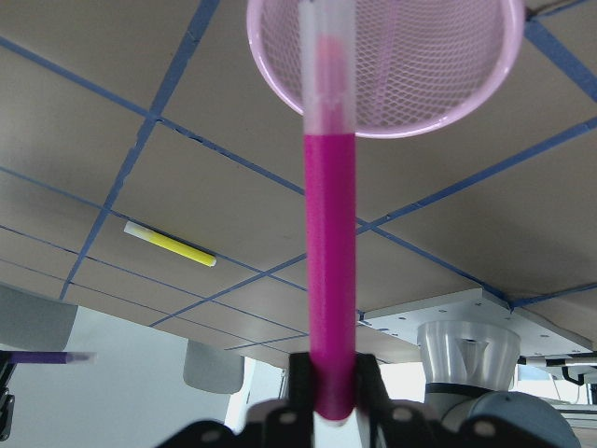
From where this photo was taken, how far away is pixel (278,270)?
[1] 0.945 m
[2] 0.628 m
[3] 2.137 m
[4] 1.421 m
2
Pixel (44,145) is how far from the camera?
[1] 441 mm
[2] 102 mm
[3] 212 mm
1
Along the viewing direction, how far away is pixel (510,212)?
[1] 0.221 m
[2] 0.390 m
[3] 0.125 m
2
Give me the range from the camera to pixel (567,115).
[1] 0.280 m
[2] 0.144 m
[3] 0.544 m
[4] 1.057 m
1
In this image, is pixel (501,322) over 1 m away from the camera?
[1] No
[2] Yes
1
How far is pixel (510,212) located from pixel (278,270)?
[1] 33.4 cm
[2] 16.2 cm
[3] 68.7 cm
1
